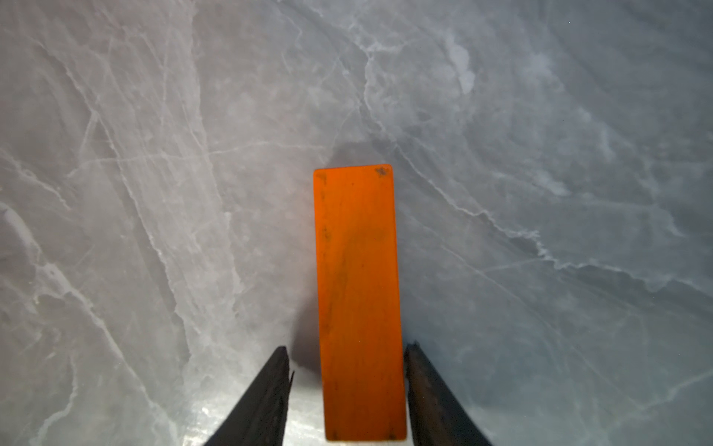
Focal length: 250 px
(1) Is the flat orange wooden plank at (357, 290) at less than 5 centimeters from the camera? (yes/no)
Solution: No.
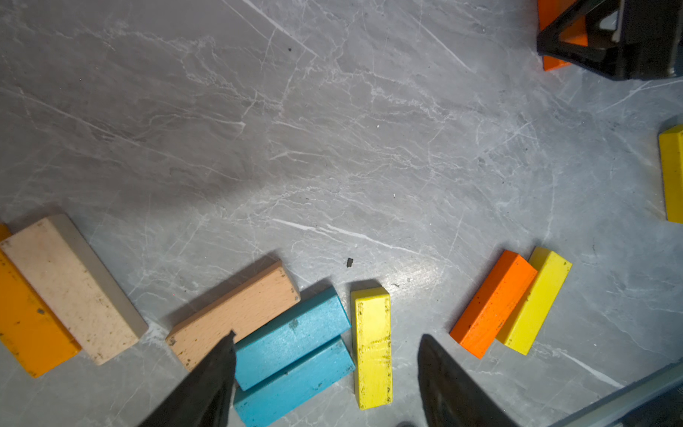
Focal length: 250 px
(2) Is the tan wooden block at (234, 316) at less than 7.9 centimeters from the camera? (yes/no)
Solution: No.
